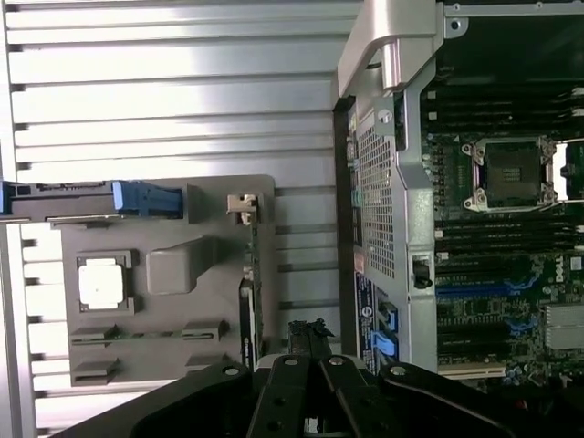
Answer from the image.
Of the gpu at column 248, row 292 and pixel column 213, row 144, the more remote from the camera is pixel column 213, row 144.
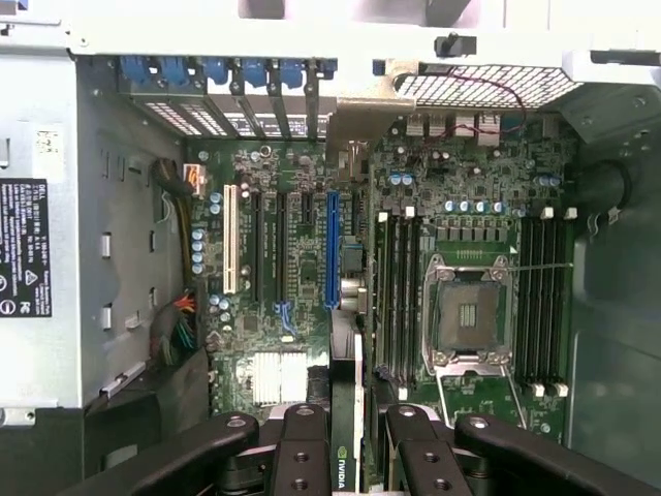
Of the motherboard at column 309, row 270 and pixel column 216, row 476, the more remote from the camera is the motherboard at column 309, row 270.
